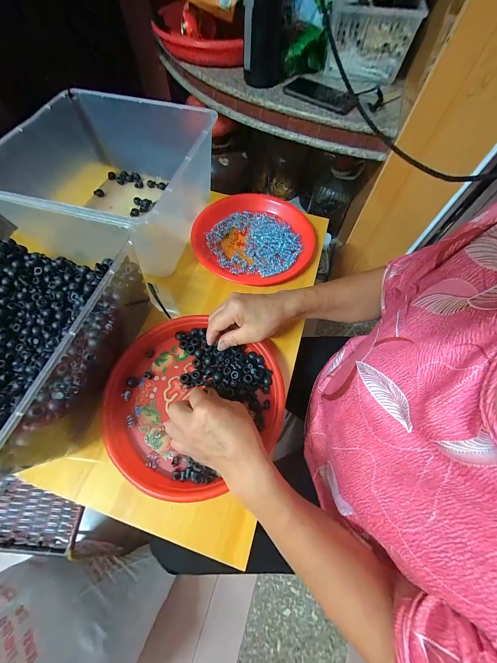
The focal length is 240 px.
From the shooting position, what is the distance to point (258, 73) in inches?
23.01

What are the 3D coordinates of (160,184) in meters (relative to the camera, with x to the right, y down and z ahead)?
(-0.196, -0.327, 0.541)

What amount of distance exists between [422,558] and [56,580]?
0.650 meters

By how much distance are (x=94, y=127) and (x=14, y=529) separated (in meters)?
0.775

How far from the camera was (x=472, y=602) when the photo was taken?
146 mm

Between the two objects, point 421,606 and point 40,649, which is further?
point 40,649

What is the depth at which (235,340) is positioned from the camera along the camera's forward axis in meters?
0.325

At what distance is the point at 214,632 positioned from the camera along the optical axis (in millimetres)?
624

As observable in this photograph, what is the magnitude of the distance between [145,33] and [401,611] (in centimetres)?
125.9

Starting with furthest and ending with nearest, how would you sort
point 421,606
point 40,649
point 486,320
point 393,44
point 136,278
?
1. point 393,44
2. point 40,649
3. point 136,278
4. point 421,606
5. point 486,320

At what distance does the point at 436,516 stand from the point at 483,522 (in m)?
0.028

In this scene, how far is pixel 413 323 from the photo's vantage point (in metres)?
0.221

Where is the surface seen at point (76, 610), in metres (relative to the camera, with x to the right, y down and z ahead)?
(-0.316, 0.512, 0.446)

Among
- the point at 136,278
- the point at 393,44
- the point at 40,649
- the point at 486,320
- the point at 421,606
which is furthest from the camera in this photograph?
the point at 393,44

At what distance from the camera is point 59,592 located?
1.484ft

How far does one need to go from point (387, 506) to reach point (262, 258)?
0.393 metres

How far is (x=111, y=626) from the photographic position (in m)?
0.457

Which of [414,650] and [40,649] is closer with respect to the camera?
[414,650]

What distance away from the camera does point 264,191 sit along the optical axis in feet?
4.216

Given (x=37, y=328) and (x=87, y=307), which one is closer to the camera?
(x=87, y=307)

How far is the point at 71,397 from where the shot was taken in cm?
27.5

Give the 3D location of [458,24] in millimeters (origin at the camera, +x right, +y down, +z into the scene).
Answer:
(319, -465, 369)

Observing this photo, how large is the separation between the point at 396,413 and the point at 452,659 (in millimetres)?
154
